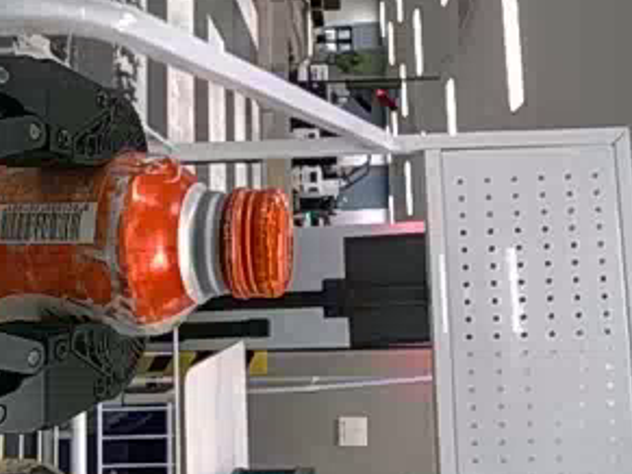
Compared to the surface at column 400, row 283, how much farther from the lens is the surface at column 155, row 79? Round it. That's about 1.5 m.
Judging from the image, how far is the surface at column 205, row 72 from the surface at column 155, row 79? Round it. approx 2.9 m
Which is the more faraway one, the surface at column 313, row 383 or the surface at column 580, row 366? The surface at column 313, row 383 is further away.
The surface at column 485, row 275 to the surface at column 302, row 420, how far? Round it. Somewhere around 1.8 m.
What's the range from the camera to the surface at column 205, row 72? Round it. Maybe 0.3 m.
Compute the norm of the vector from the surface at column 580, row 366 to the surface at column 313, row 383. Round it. roughly 1.7 m
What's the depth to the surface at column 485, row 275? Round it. The surface at column 485, row 275 sits about 0.4 m away.
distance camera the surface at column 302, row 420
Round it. It's 2.0 m away.
